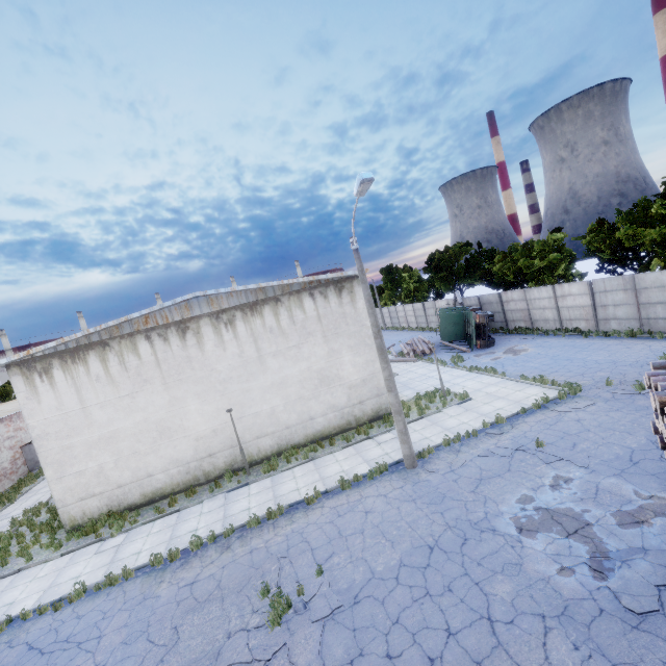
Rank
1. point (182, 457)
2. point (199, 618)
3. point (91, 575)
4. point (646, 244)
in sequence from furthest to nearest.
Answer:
point (646, 244) > point (182, 457) > point (91, 575) > point (199, 618)

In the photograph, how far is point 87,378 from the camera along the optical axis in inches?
587

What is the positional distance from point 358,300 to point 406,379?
9507 mm

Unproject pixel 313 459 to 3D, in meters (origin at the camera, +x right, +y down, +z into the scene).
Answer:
(-0.91, 5.98, 15.74)

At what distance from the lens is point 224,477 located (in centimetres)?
1605

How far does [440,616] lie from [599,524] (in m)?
4.57

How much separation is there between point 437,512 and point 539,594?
335 centimetres

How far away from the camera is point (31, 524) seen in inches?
634

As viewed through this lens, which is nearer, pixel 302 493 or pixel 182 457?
pixel 302 493

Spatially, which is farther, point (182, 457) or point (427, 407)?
point (427, 407)

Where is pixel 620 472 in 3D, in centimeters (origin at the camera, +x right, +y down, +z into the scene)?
(832, 405, 962)

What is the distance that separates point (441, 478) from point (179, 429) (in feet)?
39.1

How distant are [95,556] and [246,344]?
9.93 m

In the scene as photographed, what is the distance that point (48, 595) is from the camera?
11070 mm

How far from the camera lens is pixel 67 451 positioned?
582 inches

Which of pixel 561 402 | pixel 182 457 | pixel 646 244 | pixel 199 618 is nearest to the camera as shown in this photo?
pixel 199 618

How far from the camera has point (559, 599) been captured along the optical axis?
263 inches

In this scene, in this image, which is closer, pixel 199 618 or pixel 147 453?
pixel 199 618

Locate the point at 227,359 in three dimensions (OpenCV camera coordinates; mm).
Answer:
(-5184, 1302, 16344)

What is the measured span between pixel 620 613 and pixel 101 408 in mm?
18223

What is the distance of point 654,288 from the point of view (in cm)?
1966

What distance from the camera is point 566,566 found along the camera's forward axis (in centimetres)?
730

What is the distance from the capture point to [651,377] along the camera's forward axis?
282 inches
